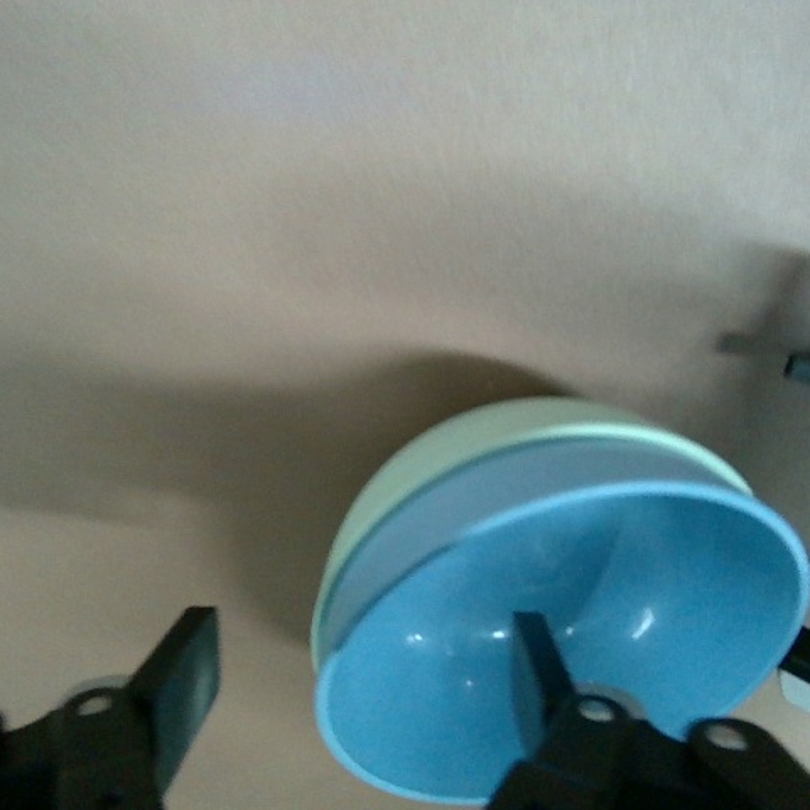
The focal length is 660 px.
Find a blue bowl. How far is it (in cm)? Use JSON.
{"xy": [667, 586], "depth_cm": 21.6}
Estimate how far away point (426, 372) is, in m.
0.204
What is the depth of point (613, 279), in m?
0.199
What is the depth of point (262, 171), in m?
0.171
